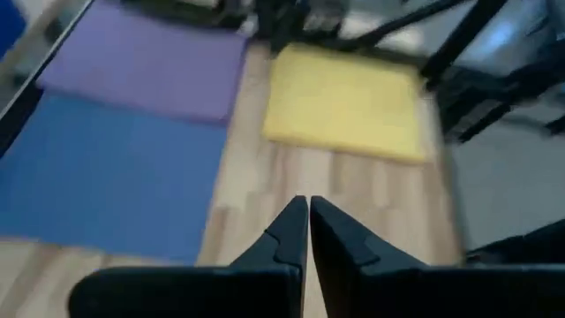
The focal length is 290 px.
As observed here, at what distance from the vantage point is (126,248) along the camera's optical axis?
1.268 ft

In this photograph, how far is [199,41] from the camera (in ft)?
1.913

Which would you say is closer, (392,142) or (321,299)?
(321,299)

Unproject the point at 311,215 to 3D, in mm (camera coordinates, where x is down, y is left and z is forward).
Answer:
(17, -8, 90)

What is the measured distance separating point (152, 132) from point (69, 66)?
203mm

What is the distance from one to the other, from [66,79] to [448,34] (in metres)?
0.773

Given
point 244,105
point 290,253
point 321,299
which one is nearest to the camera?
point 290,253

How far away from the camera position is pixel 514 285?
3.5 centimetres

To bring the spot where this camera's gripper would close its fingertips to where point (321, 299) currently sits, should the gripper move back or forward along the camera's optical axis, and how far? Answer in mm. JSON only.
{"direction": "forward", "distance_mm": 290}

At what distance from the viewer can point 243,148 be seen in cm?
48.7

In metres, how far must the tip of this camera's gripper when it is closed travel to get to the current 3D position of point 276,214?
0.342

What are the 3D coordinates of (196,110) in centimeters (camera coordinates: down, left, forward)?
(-9.0, 15.6, 50.5)

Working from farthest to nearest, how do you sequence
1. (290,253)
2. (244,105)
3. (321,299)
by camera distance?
1. (244,105)
2. (321,299)
3. (290,253)

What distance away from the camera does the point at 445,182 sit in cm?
52.2

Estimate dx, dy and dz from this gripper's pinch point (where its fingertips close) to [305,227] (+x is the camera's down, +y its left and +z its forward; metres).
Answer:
(-0.001, 0.004, -0.033)

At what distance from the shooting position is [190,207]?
0.427 metres

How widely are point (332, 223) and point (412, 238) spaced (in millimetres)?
442

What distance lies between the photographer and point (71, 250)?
0.375m

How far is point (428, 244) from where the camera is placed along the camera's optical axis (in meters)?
0.461

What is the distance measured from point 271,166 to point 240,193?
6.9 cm

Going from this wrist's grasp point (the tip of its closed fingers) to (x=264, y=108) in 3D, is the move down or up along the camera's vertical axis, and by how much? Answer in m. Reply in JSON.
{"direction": "up", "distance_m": 0.119}

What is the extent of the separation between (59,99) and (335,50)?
1.756ft

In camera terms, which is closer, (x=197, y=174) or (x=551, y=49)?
(x=197, y=174)

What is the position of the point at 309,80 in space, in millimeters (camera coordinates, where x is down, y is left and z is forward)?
(-166, -50, 584)

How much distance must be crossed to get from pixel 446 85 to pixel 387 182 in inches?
12.44

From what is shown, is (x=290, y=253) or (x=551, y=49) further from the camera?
(x=551, y=49)

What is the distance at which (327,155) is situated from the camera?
1.666ft
